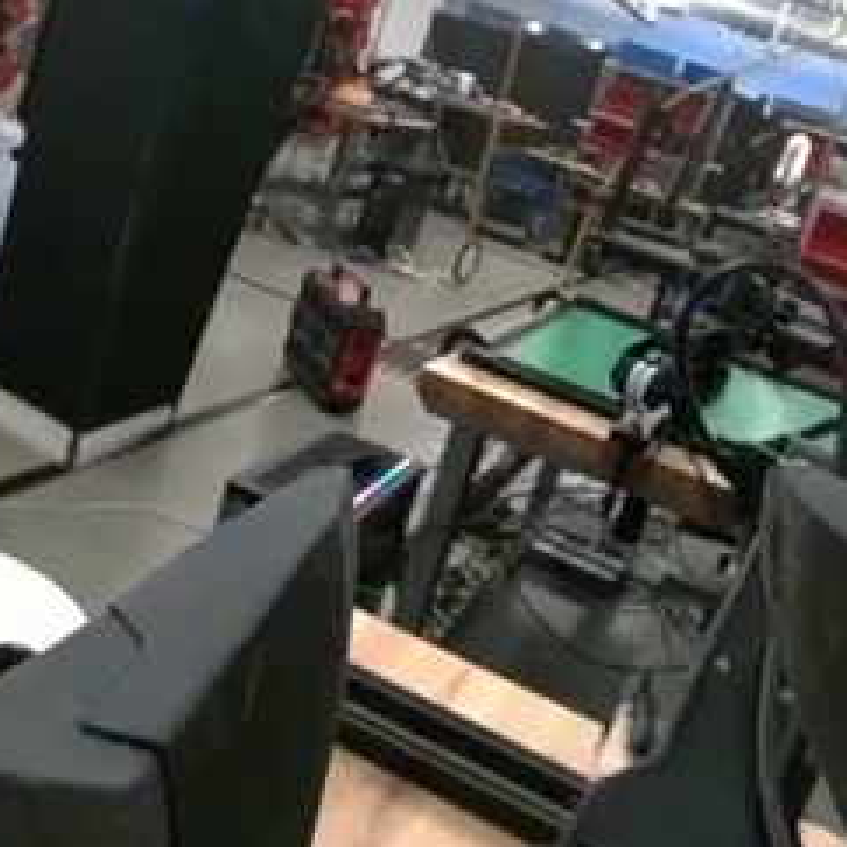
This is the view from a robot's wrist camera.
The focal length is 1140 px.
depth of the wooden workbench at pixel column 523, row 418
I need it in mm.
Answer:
approximately 1843 mm
